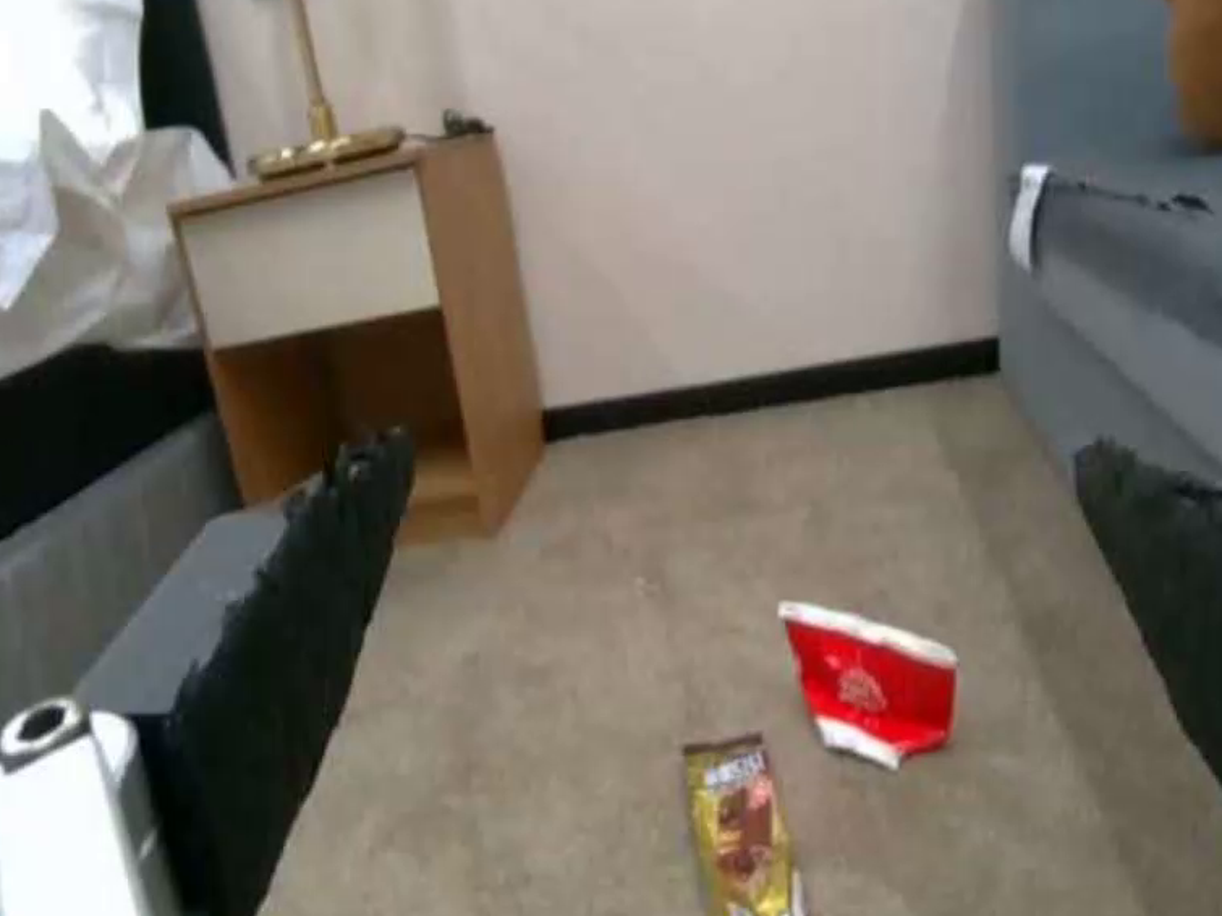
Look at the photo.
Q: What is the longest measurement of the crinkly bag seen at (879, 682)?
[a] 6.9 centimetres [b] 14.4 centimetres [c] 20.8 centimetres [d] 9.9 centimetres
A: b
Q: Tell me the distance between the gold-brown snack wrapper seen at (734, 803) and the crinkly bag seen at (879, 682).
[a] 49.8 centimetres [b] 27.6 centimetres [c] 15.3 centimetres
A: c
